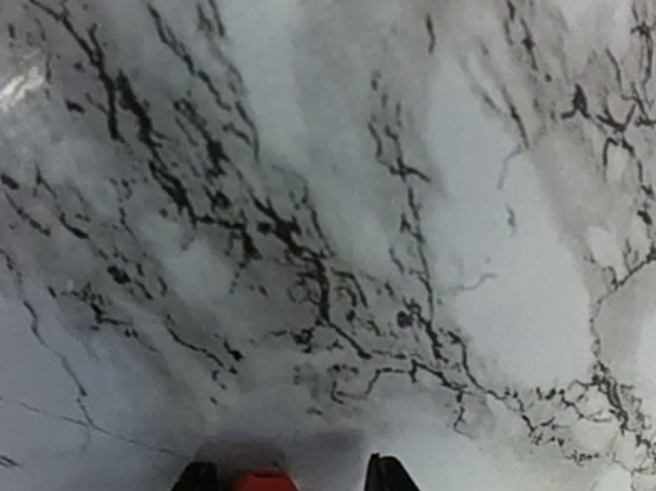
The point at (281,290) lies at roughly 0.084 m from the camera.
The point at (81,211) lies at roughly 0.070 m from the camera.
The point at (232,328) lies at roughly 0.084 m from the camera.
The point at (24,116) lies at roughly 0.063 m from the camera.
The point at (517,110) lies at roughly 0.083 m from the camera.
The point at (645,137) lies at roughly 0.093 m from the camera.
